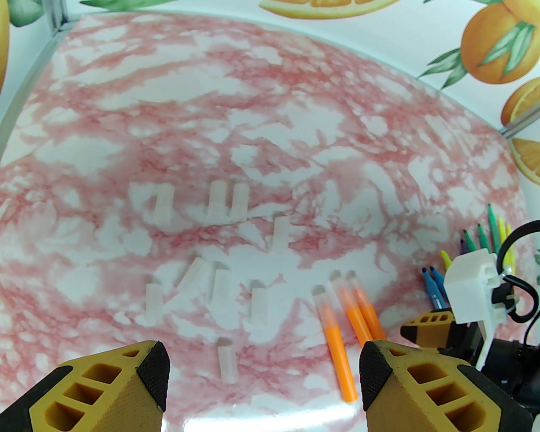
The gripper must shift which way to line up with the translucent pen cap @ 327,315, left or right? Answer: That's right.
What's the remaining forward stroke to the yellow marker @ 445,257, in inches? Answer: Approx. 8.0 inches.
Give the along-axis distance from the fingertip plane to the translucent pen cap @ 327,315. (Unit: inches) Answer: About 5.3 inches.
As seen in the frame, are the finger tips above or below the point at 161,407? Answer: In the frame, the finger tips are above the point at 161,407.
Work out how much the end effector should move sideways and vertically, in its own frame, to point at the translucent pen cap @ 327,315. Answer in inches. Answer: You'd move 3.0 inches right and 5.2 inches down.
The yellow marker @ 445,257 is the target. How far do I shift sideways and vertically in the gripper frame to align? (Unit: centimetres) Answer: Shift 27.1 centimetres right and 12.0 centimetres down.
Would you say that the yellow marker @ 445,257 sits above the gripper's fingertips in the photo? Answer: Yes.
